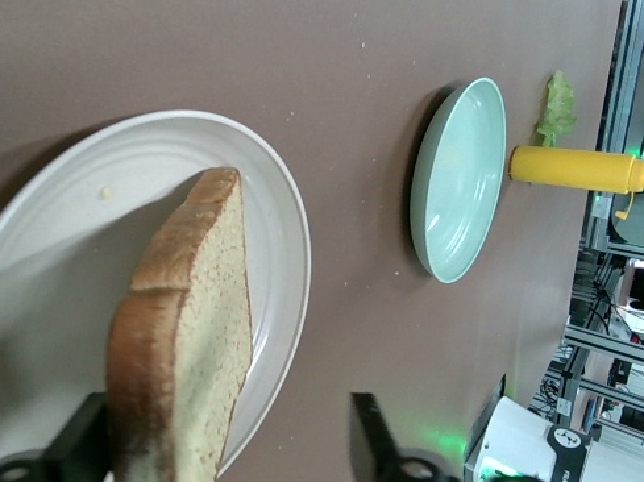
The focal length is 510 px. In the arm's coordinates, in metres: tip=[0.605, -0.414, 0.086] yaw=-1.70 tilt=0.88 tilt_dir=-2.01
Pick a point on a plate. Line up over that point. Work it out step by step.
Plate: pixel (65, 279)
Where the gripper would land: (203, 394)
Offset right in the picture ~ -0.005 m
Offset up in the picture ~ 0.022 m
Picture right, in the arm's axes = (cos(yaw), sin(yaw)) = (cos(-1.70), sin(-1.70)) = (-0.129, -0.992)
Picture up, in the arm's axes = (-sin(yaw), cos(yaw)) = (0.992, -0.129)
Move = offset right * picture right + offset up * picture up = -0.005 * (-0.129, -0.992) + 0.022 * (0.992, -0.129) = (0.022, 0.002) m
New position = tip + move = (0.605, -0.414) + (0.022, 0.002) = (0.627, -0.412) m
Length of the move = sqrt(0.022**2 + 0.002**2) = 0.022 m
Lined up already (within 0.02 m)? 0.022 >= 0.02, so no
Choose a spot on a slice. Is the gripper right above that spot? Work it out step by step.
Slice: pixel (188, 347)
Where the gripper would land: (203, 394)
Offset right in the picture ~ -0.011 m
Offset up in the picture ~ 0.027 m
Picture right, in the arm's axes = (cos(yaw), sin(yaw)) = (cos(-1.70), sin(-1.70)) = (-0.129, -0.992)
Picture up, in the arm's axes = (-sin(yaw), cos(yaw)) = (0.992, -0.129)
Move = offset right * picture right + offset up * picture up = -0.011 * (-0.129, -0.992) + 0.027 * (0.992, -0.129) = (0.028, 0.007) m
New position = tip + move = (0.605, -0.414) + (0.028, 0.007) = (0.633, -0.407) m
Length of the move = sqrt(0.028**2 + 0.007**2) = 0.029 m
Lined up (within 0.02 m)? 0.029 >= 0.02, so no
